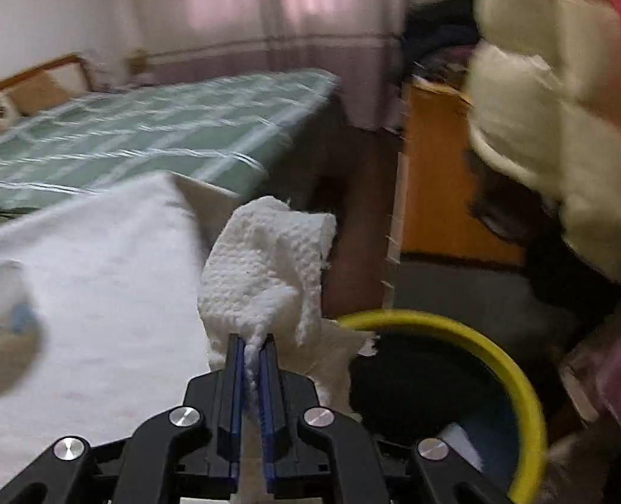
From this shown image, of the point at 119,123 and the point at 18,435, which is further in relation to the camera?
the point at 119,123

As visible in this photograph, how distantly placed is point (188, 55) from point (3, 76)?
63.99 inches

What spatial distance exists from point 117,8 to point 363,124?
8.582ft

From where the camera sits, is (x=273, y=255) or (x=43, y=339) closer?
(x=273, y=255)

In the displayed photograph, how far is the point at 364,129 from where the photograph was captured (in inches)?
109.57

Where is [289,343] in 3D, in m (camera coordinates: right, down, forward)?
(-0.007, 0.033, 0.129)

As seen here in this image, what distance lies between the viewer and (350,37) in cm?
244.1

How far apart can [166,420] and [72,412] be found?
0.20m

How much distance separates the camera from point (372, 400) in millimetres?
345

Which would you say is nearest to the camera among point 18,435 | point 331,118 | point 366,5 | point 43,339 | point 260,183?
point 18,435

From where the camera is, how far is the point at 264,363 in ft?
0.33

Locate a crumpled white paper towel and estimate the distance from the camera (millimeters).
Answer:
(270,260), 138 millimeters

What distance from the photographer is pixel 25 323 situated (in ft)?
0.80

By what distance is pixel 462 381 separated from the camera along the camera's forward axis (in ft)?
1.02

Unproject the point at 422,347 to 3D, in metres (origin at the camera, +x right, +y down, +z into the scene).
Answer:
(0.107, 0.087, 0.325)

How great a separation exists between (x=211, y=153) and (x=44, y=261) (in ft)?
2.51

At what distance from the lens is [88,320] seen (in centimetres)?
27.1

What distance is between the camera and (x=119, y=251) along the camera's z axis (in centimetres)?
34.8

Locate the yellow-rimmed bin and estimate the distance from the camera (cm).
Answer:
[523, 391], 25.0 cm
